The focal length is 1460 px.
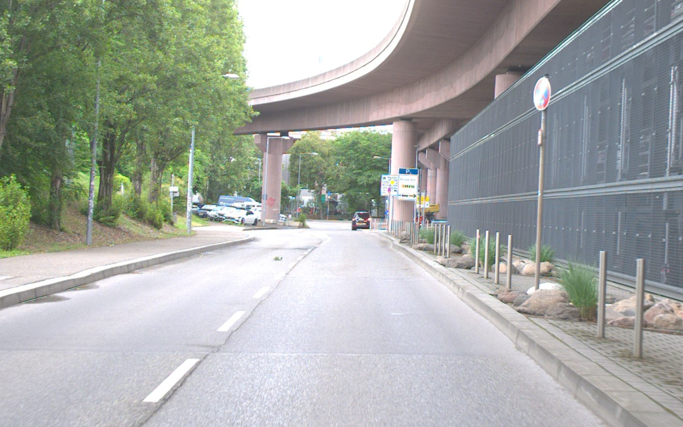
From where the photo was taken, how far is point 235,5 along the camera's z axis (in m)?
70.4

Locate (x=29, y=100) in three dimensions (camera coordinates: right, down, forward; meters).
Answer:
(-8.41, -3.03, 39.48)

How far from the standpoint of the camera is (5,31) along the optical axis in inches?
1420

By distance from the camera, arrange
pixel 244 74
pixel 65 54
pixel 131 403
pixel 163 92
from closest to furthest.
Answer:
1. pixel 131 403
2. pixel 65 54
3. pixel 163 92
4. pixel 244 74

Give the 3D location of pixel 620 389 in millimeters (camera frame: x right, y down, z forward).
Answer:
(2047, 1281, 10679)

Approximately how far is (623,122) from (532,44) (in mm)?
29157

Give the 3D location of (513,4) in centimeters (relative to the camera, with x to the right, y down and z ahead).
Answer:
(761, -921, 6485)

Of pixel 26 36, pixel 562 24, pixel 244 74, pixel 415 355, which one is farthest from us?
pixel 244 74

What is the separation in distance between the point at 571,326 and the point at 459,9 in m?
53.2

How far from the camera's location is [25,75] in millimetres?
36450

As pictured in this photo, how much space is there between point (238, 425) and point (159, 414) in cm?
68

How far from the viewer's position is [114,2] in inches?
1676

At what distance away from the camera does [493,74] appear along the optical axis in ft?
255

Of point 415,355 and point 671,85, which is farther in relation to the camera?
point 671,85

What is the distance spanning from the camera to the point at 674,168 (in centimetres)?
2528

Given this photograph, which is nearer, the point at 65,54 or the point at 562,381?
the point at 562,381

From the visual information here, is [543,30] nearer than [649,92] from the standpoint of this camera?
No

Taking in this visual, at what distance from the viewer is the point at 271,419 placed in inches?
408

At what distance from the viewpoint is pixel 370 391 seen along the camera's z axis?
11.9 meters

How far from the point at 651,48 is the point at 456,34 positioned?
168 feet

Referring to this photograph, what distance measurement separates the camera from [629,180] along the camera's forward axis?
29.7 metres

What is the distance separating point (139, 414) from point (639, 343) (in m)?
6.46

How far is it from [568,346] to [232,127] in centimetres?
6450
